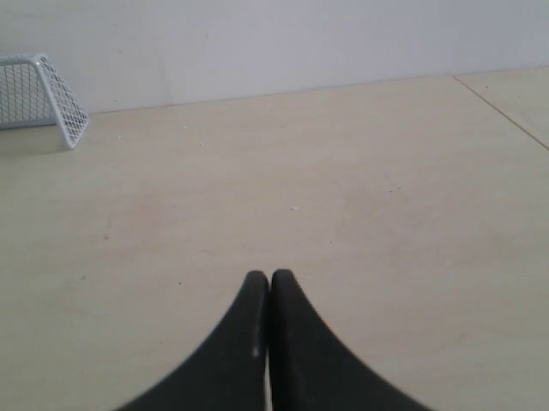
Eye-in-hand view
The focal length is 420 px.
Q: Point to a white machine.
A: The camera can't see the white machine from here.
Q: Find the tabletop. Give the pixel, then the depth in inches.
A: column 502, row 108, 23 inches
